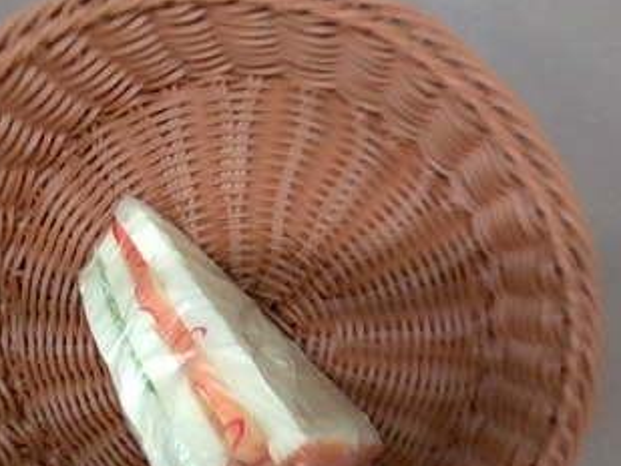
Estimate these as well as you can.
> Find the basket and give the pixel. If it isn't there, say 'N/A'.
(437,236)
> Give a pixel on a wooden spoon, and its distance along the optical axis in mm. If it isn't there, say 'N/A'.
N/A
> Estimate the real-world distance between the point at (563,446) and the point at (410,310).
~87 mm
